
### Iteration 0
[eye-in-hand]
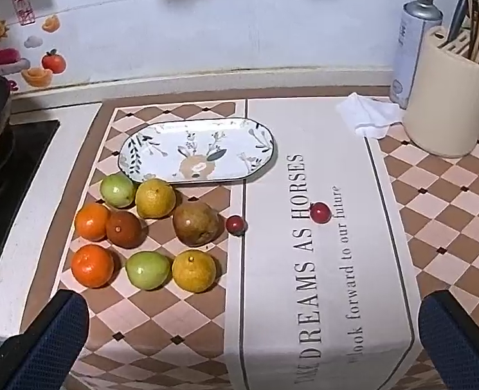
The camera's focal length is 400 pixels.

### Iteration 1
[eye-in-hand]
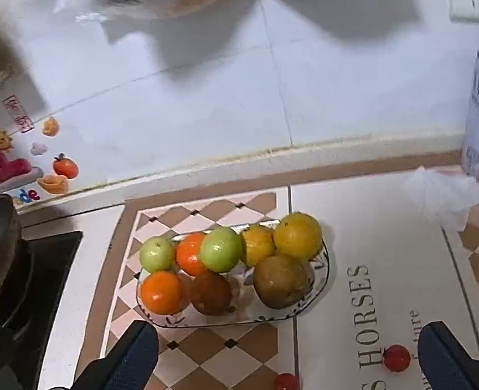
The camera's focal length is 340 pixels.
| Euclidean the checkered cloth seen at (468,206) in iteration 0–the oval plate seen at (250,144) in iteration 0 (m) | 0.403 |
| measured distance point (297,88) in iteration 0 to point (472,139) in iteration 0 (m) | 0.384 |

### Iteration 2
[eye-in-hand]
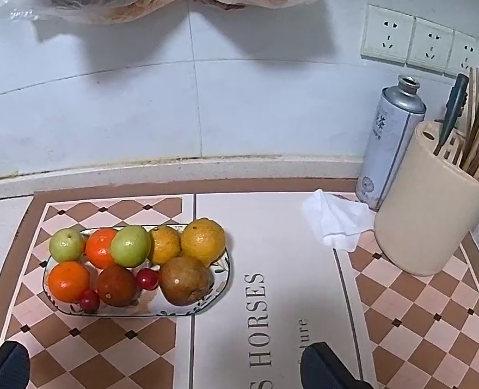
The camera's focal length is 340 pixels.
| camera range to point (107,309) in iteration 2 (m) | 0.416 |
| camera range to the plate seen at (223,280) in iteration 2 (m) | 0.451 |
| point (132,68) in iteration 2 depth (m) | 0.478 |
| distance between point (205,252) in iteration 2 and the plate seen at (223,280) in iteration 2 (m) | 0.048 |
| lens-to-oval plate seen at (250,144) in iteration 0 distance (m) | 0.718 |
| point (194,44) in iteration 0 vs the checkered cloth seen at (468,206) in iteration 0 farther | point (194,44) in iteration 0 |
